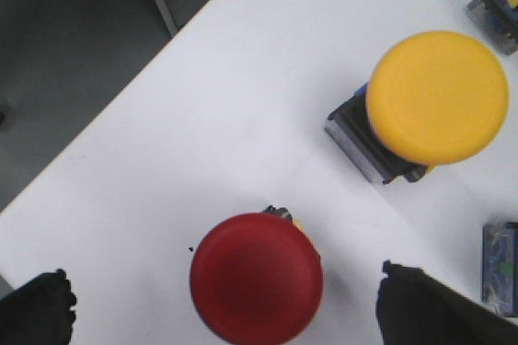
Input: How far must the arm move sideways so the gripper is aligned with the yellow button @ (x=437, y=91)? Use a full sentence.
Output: With respect to the gripper tips, the lateral displacement of the yellow button @ (x=437, y=91) is 6.0 centimeters right.
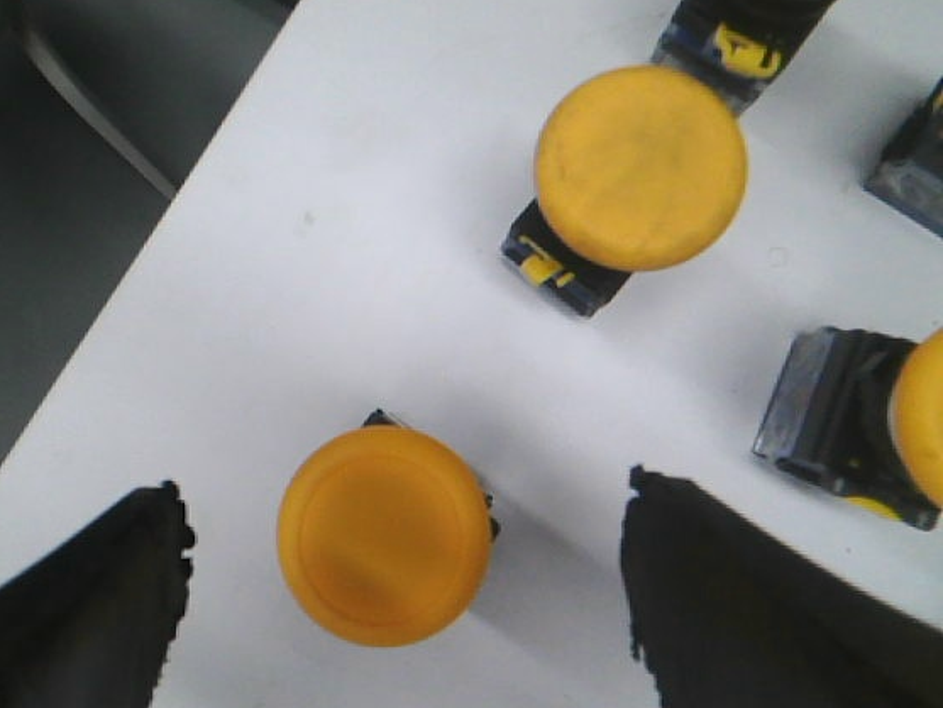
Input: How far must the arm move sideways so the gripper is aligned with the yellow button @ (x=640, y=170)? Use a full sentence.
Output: With respect to the gripper tips, the lateral displacement of the yellow button @ (x=640, y=170) is 4.4 centimeters right.
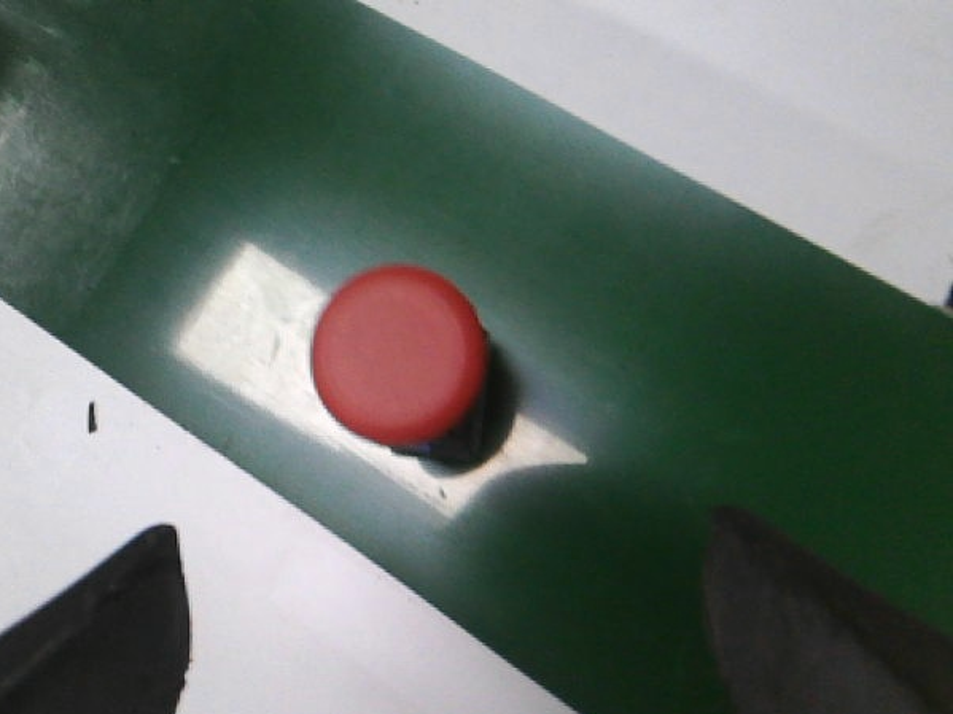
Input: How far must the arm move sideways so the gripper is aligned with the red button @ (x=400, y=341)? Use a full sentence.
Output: With respect to the gripper tips, the lateral displacement of the red button @ (x=400, y=341) is 1.0 centimeters left.
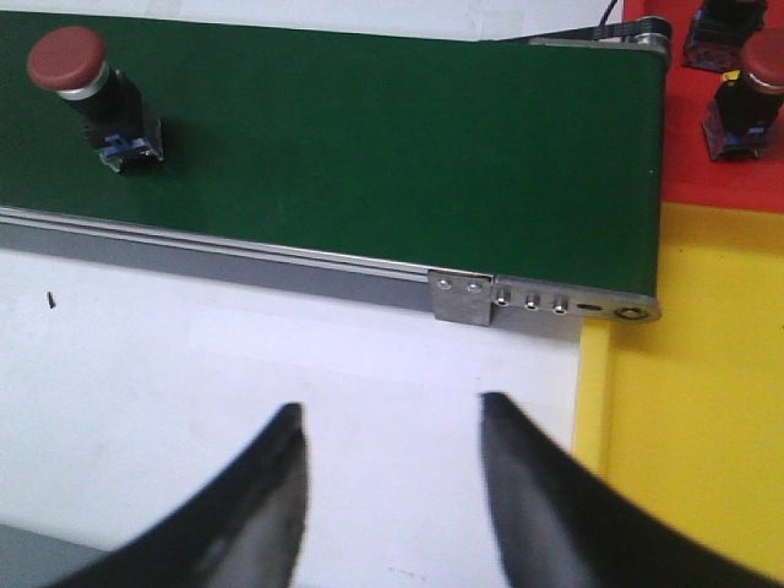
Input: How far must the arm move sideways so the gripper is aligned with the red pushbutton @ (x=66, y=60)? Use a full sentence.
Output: With respect to the gripper tips, the lateral displacement of the red pushbutton @ (x=66, y=60) is 15.4 centimeters left.
